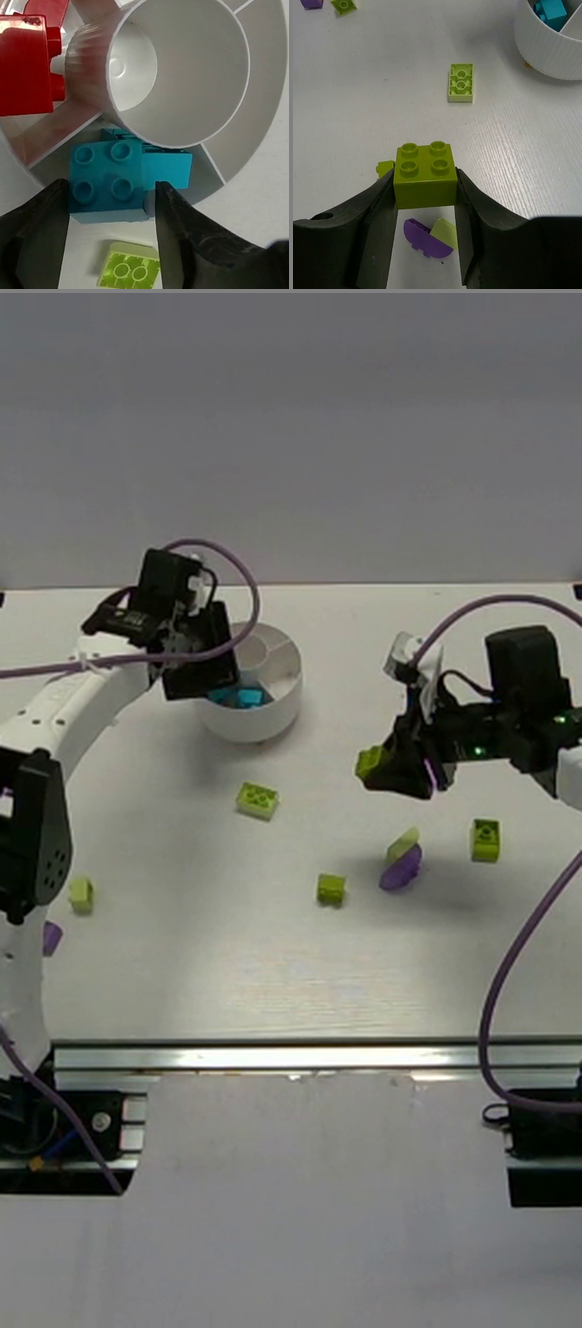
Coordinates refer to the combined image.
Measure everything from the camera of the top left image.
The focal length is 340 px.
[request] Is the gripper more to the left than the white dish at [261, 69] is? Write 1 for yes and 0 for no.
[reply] 1
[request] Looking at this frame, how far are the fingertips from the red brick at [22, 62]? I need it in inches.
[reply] Straight-line range from the fingertips to the red brick at [22, 62]: 2.5 inches.
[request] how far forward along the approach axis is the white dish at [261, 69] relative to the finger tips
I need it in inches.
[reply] Only counting the approach direction, the white dish at [261, 69] is forward of the fingertip plane by 2.7 inches.
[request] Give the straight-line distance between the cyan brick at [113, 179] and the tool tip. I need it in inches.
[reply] The cyan brick at [113, 179] lies roughly 0.4 inches from the fingertips.
